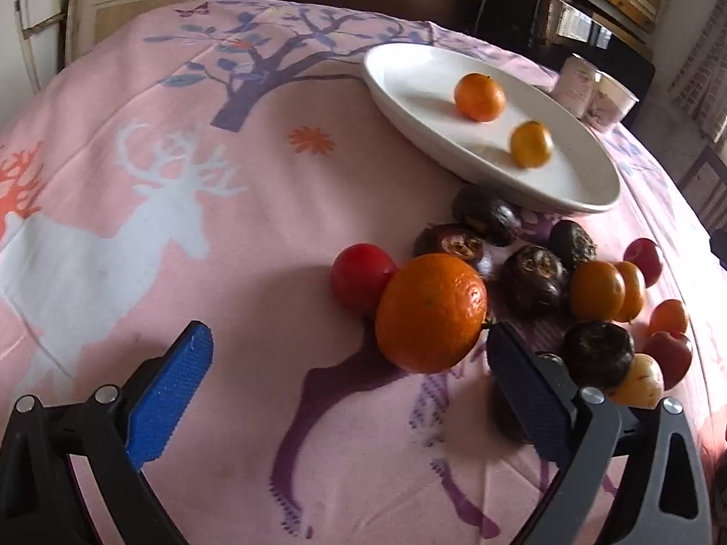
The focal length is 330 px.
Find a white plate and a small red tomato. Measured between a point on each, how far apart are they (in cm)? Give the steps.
White plate: at (410, 79), depth: about 29.7 cm
Small red tomato: at (362, 270), depth: about 13.3 cm
Difference in the image plane: about 17.3 cm
Depth difference = 29.7 - 13.3 = 16.4 cm
Total distance = sqrt(difference in the image plane^2 + depth difference^2) = sqrt(17.3^2 + 16.4^2) = 23.8 cm
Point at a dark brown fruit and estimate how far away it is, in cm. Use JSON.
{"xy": [570, 241], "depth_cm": 17.2}
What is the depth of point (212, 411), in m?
0.103
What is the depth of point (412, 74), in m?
0.302
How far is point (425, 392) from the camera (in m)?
0.124
